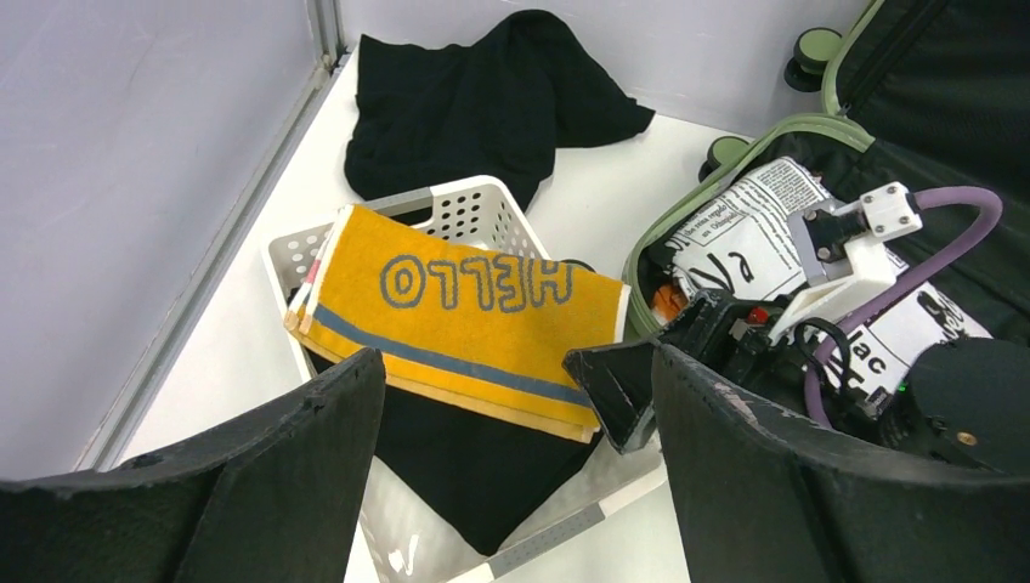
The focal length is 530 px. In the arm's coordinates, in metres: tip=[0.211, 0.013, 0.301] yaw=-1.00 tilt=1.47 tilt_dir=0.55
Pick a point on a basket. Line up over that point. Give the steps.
Basket: at (477, 219)
Where the gripper would land: (460, 527)
Error right in the image ~ 0.001 m
Error up in the image ~ 0.272 m
Image right, in the arm's axes = (cos(yaw), sin(yaw)) = (cos(-1.00), sin(-1.00)) = (0.540, -0.841)
Image up, in the arm's axes = (-sin(yaw), cos(yaw)) = (0.841, 0.540)
Move = error right * image right + error up * image up = 0.001 * (0.540, -0.841) + 0.272 * (0.841, 0.540) = (0.229, 0.146) m
New position = tip + move = (0.211, 0.013) + (0.229, 0.146) = (0.440, 0.159) m
Length of the move = sqrt(0.229**2 + 0.146**2) = 0.272 m
Already lined up (within 0.02 m)? 0.272 >= 0.02, so no
